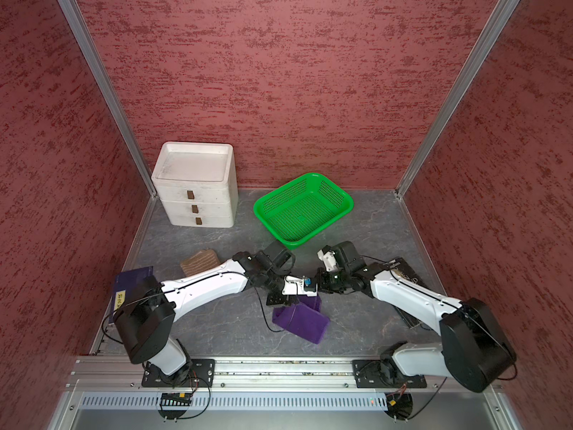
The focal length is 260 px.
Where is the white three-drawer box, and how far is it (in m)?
(196, 184), 0.903 m
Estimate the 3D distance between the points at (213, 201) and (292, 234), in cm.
34.5
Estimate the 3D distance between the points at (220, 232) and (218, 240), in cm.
4.3
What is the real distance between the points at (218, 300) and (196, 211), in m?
0.34
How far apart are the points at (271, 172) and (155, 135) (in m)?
0.51
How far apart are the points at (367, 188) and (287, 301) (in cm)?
81.0
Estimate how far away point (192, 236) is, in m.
1.06
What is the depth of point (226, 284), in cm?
53.7
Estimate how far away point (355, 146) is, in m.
1.08
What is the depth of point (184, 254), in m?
1.01
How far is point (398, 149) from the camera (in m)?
1.10
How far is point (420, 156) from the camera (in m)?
1.11
